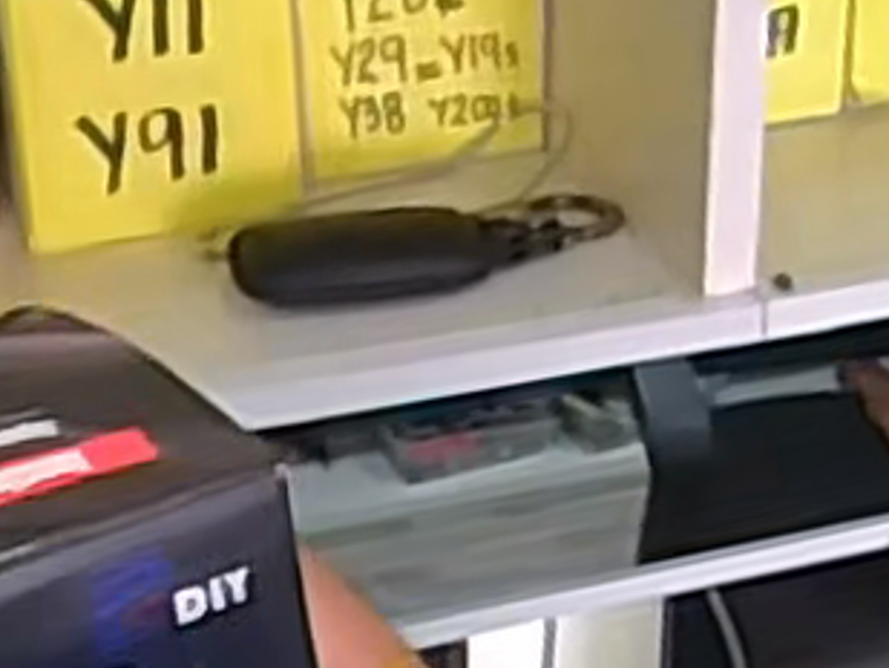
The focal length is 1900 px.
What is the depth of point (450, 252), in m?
0.597
